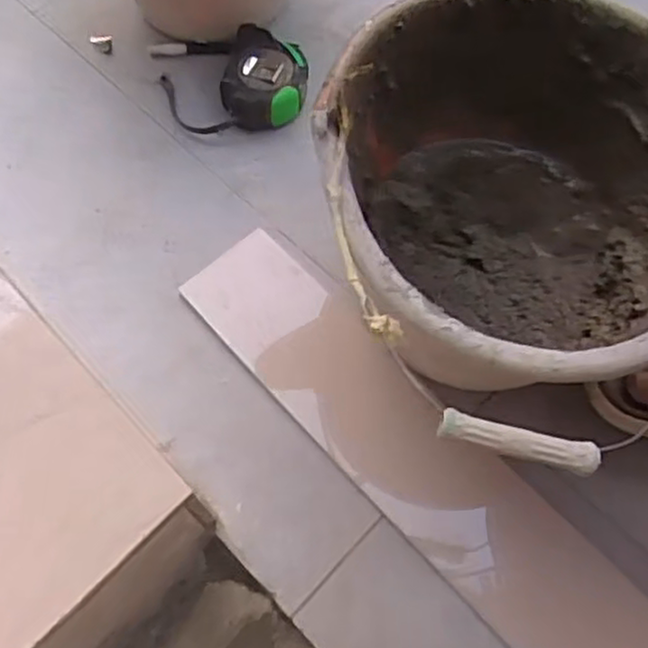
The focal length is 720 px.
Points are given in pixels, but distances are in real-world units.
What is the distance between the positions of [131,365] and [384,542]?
22.8 centimetres

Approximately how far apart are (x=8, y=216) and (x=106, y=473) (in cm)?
28.8

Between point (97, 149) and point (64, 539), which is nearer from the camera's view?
point (64, 539)

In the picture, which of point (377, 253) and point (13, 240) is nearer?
point (377, 253)

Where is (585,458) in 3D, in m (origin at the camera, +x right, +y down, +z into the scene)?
(0.125, 0.062, 0.356)

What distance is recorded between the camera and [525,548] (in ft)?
2.279

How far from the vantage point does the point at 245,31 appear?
26.69 inches

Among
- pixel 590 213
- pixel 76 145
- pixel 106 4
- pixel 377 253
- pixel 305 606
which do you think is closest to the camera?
pixel 377 253

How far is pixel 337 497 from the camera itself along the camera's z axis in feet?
1.743

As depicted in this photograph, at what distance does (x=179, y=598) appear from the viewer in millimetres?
522

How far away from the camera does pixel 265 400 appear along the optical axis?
0.554 metres

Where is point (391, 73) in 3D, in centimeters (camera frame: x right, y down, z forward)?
(4.8, -18.0, 49.4)

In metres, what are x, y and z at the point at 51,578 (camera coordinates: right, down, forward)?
(-0.150, 0.138, 0.417)

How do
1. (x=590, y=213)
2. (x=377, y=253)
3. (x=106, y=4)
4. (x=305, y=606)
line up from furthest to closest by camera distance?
(x=106, y=4)
(x=590, y=213)
(x=305, y=606)
(x=377, y=253)

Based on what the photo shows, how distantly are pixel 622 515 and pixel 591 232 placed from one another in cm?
21.2

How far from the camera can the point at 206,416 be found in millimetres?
550

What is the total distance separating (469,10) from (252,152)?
24.4cm

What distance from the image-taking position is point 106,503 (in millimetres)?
437

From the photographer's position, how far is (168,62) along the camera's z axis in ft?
2.266

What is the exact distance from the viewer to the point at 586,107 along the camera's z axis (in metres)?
0.532

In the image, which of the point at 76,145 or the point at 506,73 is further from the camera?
the point at 76,145

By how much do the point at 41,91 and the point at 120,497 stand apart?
43.3cm

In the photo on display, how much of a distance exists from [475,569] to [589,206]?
0.345 metres
